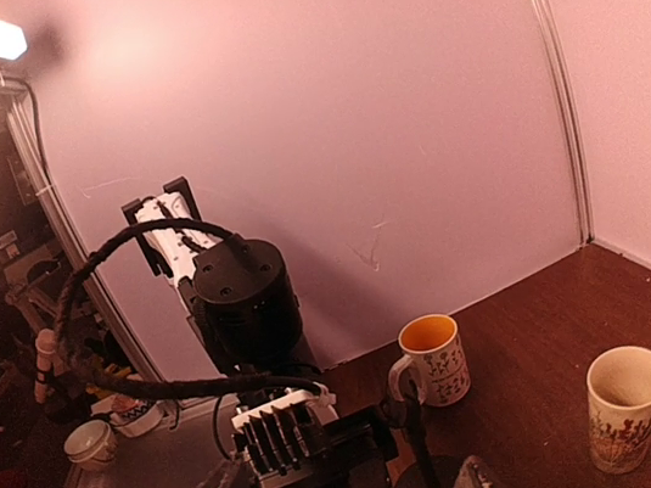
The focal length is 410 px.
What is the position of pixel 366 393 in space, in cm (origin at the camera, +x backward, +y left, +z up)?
(-67.5, -7.0, -25.6)

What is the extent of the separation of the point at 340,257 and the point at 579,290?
0.473 meters

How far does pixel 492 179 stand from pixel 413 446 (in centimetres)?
57.8

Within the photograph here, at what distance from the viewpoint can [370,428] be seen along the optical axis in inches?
8.47

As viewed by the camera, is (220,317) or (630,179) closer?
(220,317)

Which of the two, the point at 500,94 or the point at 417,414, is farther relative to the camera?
the point at 500,94

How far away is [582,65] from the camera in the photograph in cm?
67.0

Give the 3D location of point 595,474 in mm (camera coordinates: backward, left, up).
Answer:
(-365, -321, -273)

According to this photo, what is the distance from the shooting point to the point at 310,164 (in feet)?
2.361

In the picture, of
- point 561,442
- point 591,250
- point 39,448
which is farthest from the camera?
point 39,448

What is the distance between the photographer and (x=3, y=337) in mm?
2810

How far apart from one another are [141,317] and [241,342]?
592mm

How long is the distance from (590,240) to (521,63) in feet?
1.464

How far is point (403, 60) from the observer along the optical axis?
690 mm

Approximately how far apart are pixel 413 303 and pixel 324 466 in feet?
2.139

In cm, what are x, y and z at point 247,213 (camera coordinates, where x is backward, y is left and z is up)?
(-72.5, 13.8, 5.4)

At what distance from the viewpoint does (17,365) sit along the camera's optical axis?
9.601ft

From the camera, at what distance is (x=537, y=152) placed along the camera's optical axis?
2.592ft

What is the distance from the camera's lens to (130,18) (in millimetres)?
580

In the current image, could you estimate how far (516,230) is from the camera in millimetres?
829

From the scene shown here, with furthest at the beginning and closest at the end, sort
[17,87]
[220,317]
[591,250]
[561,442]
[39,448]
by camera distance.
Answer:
1. [39,448]
2. [591,250]
3. [17,87]
4. [561,442]
5. [220,317]

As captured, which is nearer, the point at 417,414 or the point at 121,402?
the point at 417,414

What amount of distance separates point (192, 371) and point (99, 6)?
0.717 meters
